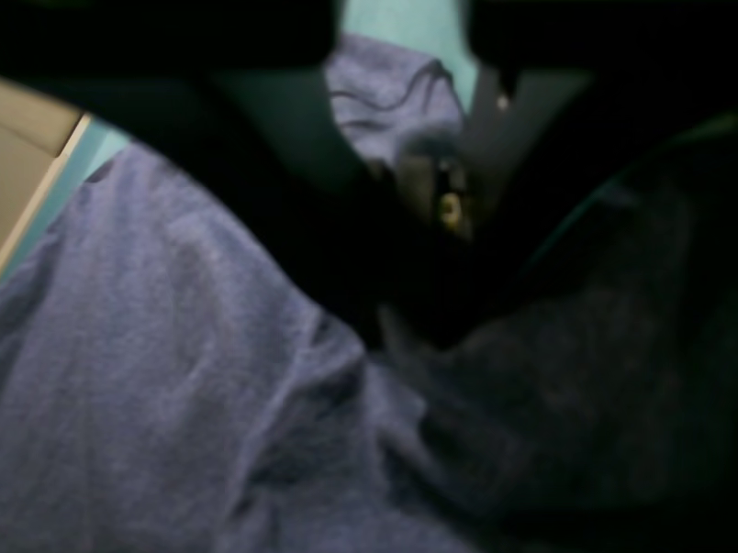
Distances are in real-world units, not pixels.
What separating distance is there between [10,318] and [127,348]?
218 mm

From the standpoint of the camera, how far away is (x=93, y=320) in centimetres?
28.7

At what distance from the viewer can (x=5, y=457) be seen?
0.943ft

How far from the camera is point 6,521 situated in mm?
257

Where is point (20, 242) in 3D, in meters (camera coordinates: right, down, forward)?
(-0.385, -0.037, 0.577)

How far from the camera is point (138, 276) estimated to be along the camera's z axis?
0.918 feet

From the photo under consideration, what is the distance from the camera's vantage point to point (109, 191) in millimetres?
400

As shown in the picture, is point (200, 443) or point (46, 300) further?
point (46, 300)

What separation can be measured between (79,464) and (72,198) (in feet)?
0.988

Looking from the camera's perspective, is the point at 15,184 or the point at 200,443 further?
the point at 15,184

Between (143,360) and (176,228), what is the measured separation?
2.93 inches

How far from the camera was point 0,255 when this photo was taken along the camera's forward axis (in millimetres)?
667

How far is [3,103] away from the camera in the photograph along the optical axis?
0.686 m

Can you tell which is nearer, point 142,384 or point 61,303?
point 142,384

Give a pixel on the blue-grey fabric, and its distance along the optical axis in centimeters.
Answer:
[181, 393], 18.7 centimeters

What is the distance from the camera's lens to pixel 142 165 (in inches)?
14.69

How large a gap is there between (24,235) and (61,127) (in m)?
0.229

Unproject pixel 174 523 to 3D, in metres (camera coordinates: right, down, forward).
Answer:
(-0.058, 0.075, 0.153)
